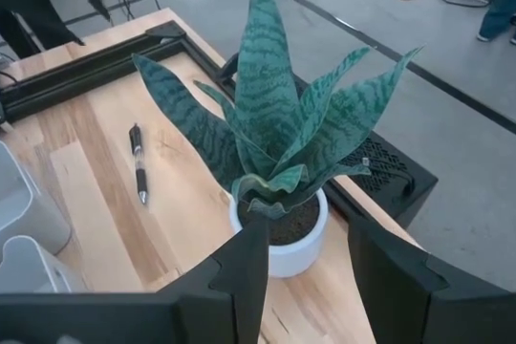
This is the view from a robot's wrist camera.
The gap between the jaw tips and the potted plant at pixel (272, 151) is about 13.4 cm.
The off-center distance of the pen at pixel (135, 132) from the gripper centerline is 22.5 cm to the left.
In the gripper's forward direction, the gap from the tips to the white pot at pixel (293, 256) measures 14.8 cm.
In the wrist view, the vertical jog that puts the tool tip in line with the white pot at pixel (293, 256) is 11.7 cm down.
